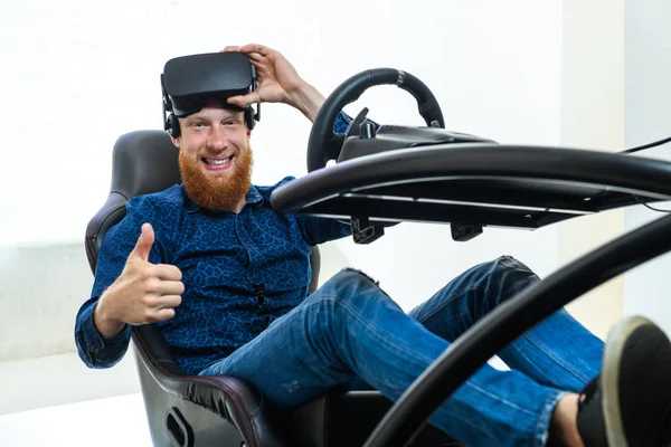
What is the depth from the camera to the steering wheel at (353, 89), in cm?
127.1
